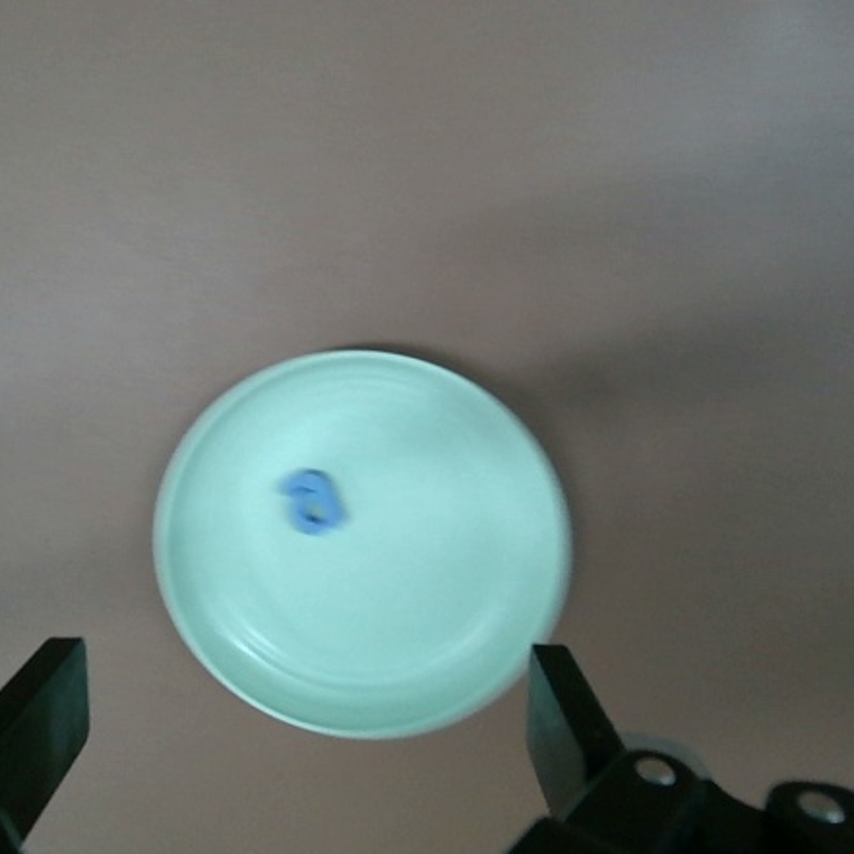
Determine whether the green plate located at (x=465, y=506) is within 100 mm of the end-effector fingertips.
no
